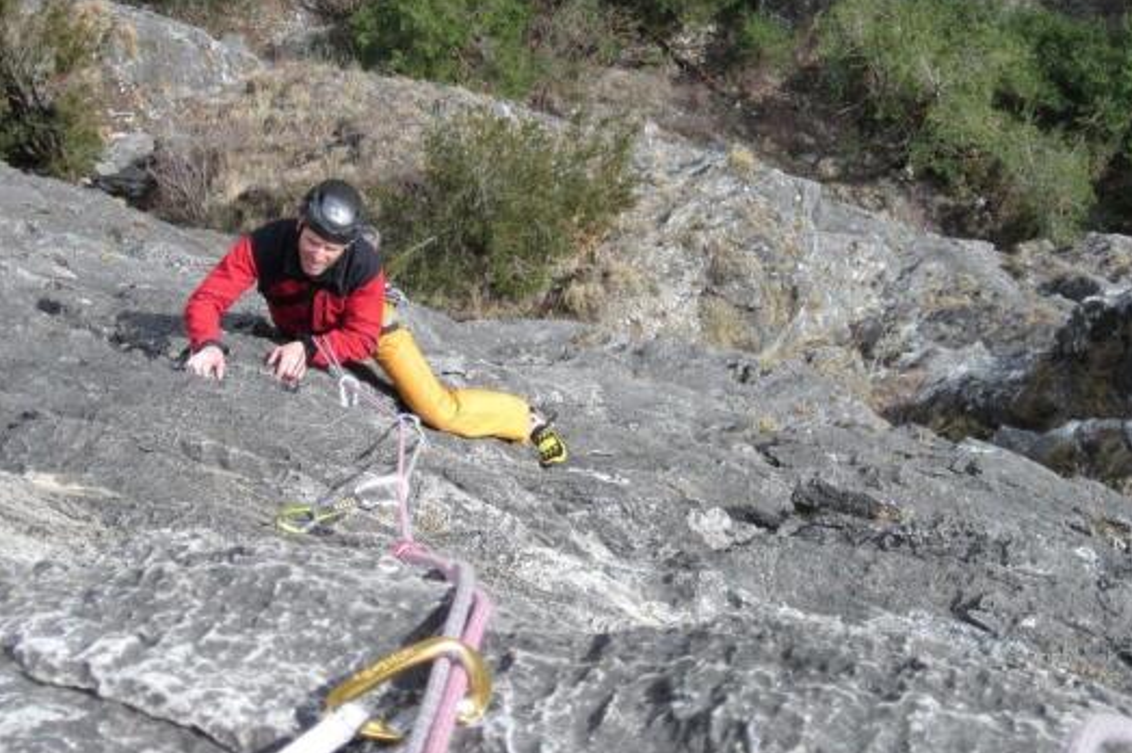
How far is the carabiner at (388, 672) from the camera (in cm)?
185.4
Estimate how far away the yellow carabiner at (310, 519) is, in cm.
338.4
